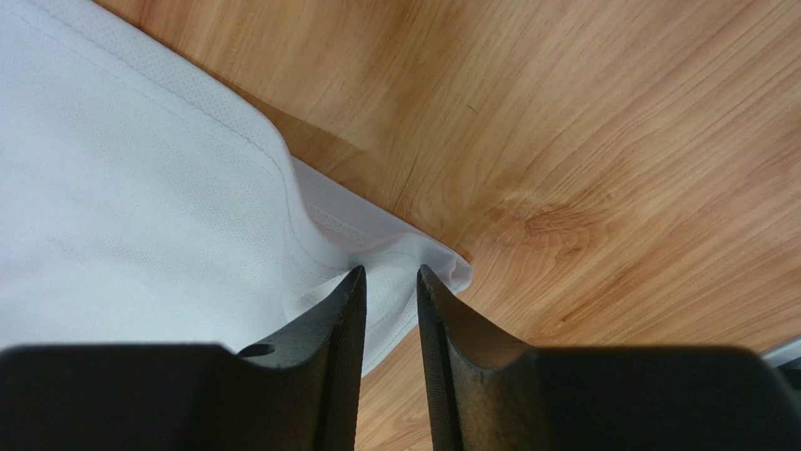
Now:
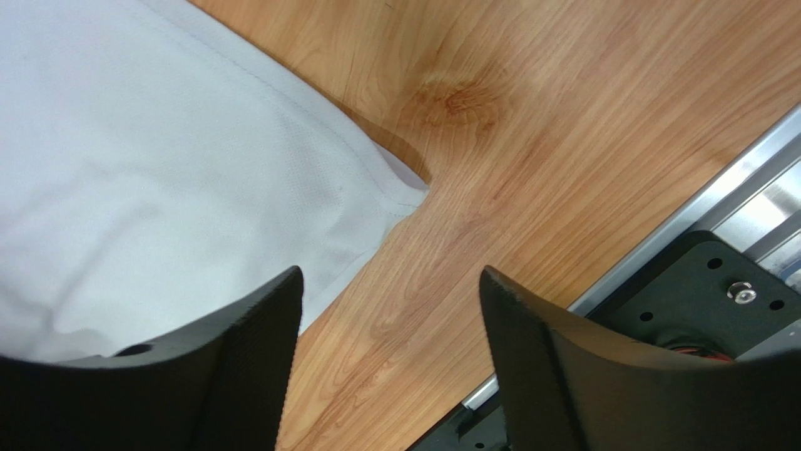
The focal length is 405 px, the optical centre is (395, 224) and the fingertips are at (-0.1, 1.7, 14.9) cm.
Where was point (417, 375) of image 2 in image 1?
out of view
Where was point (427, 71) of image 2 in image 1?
[509, 187]
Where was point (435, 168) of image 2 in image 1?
[499, 286]
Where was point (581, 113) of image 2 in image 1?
[691, 247]
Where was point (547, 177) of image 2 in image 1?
[631, 305]
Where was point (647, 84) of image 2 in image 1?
[784, 226]
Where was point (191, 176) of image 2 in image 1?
[187, 265]
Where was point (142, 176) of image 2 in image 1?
[124, 259]
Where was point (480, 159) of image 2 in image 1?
[556, 282]
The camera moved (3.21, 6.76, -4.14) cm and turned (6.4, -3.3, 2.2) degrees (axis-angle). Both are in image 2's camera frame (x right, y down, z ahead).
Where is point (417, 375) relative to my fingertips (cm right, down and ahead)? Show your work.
In image 1: out of view, so can't triangulate
Estimated depth: about 26.2 cm
Right of the camera = (x - centre x) * depth / focal length = (417 - 395) * 26.2 / 405 = 1.4 cm
Down from the camera = (y - centre y) * depth / focal length = (375 - 224) * 26.2 / 405 = 9.8 cm
From the fingertips = (right, down, depth) - fingertips = (1.4, 9.8, 26.2) - (-0.1, 1.7, 14.9) = (1.5, 8.1, 11.3) cm
Between the fingers? no
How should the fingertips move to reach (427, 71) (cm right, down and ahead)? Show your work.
In image 1: (509, 187)
Lens distortion: small
Without the rotation = (509, 187) rotated by (-6.4, 3.3, -2.2) degrees = (533, 227)
Shift in y = 227 - 71 = 156 px
Pixels from centre = 227 - 224 = 3 px
Depth = (focal length * move down - pixels from centre * move ahead) / shift = (405 * 6.76 - 3 * (-4.14)) / 156 = (2737.8 - (-12.42)) / 156 = 2750.22 / 156 = 17.6 cm
Right of the camera = (x - centre x) * depth / focal length = (427 - 395) * 17.6 / 405 = 1.4 cm
Down from the camera = (y - centre y) * depth / focal length = (71 - 224) * 17.6 / 405 = -6.6 cm
From the fingertips = (right, down, depth) - fingertips = (1.4, -6.6, 17.6) - (-0.1, 1.7, 14.9) = (1.5, -8.3, 2.7) cm
Between the fingers? no
